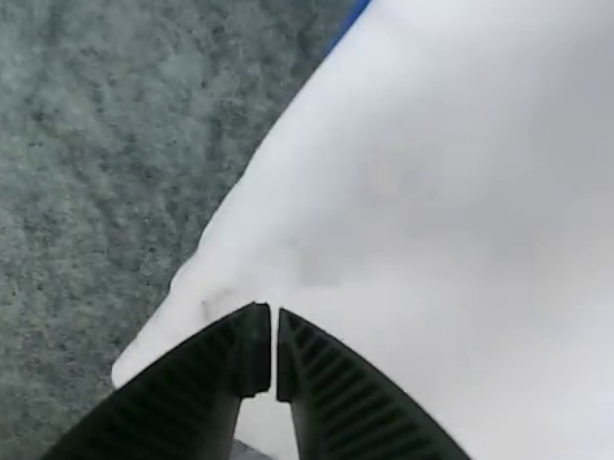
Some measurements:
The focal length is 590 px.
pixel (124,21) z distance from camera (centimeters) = 16.4
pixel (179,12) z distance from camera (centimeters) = 16.2
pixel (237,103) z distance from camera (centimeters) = 17.3
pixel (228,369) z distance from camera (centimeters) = 11.2
